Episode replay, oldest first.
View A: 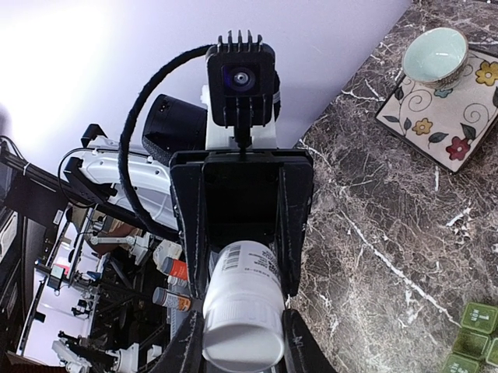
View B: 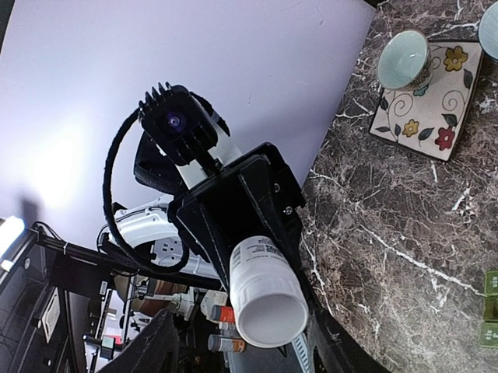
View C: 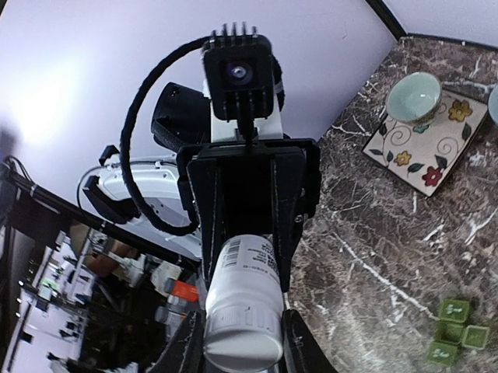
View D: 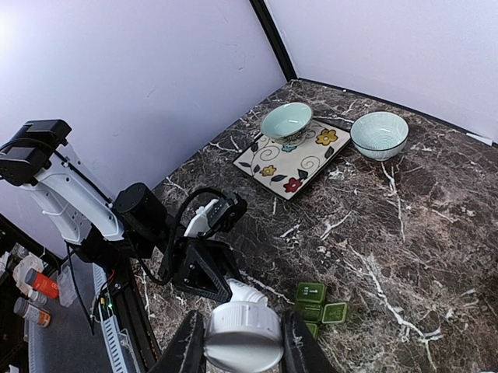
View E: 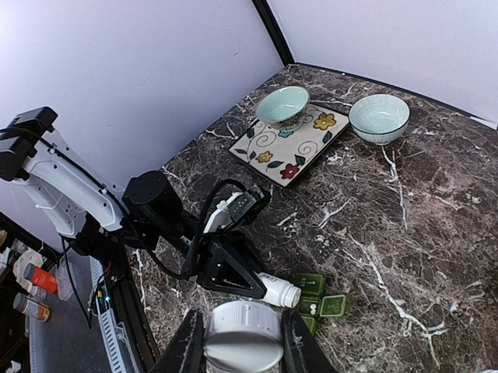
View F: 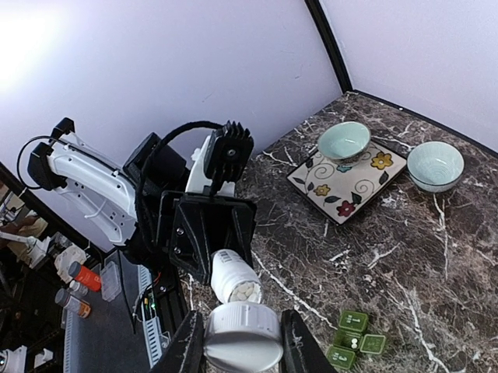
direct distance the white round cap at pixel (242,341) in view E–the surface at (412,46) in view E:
585 mm
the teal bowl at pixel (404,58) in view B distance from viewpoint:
375 mm
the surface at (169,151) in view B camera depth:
168 mm
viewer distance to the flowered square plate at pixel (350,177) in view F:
534 mm
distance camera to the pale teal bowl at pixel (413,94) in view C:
424 mm
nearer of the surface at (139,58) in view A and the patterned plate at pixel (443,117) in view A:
The patterned plate at pixel (443,117) in view A
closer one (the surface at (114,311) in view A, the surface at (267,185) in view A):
The surface at (267,185) in view A
